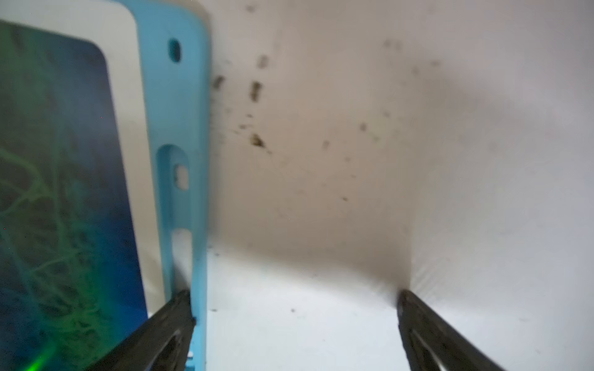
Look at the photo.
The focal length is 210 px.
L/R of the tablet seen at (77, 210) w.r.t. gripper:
left
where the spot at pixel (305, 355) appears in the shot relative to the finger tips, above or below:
below
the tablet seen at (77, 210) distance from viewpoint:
77 mm
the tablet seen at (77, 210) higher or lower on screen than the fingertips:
higher
